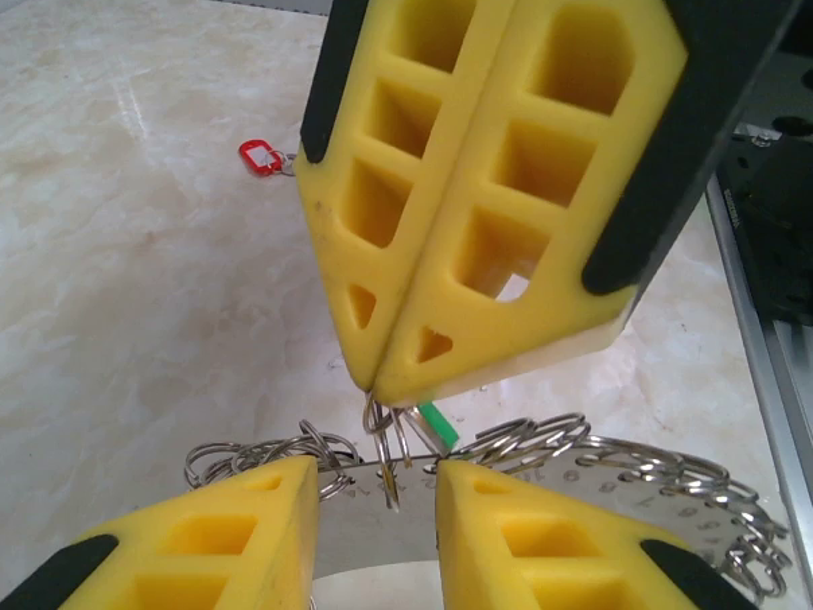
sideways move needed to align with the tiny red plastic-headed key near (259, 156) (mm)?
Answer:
left: 89 mm
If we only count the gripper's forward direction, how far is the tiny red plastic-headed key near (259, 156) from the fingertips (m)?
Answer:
0.331 m
